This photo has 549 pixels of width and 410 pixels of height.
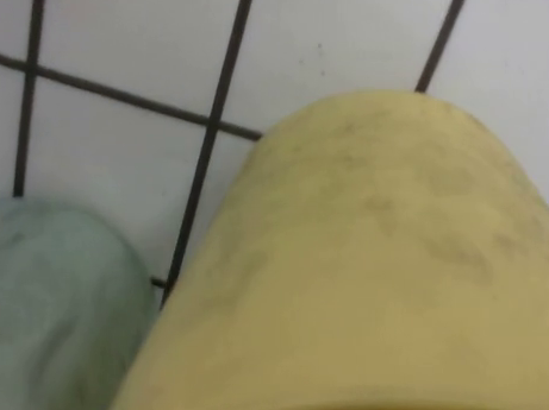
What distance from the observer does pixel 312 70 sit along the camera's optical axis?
15.7cm

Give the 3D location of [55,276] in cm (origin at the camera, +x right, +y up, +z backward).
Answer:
(-4.6, -1.5, -15.3)

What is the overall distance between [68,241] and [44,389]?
0.143 ft

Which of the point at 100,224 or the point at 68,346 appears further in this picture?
the point at 100,224

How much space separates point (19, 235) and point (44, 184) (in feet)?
0.054

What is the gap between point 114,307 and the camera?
158 millimetres

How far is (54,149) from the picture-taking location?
171 mm

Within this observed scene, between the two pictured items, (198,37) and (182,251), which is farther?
(182,251)

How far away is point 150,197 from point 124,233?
13 millimetres

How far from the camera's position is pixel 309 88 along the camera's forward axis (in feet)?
0.521

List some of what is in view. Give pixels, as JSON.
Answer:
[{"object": "yellow cup", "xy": [382, 300]}]

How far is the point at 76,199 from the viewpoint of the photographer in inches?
6.97

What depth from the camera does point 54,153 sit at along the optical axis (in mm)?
172

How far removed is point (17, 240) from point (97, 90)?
0.038 meters

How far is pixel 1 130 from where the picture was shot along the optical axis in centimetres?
16.9

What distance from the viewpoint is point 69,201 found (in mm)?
178

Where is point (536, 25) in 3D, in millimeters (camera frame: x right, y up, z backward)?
(54, 37, -148)
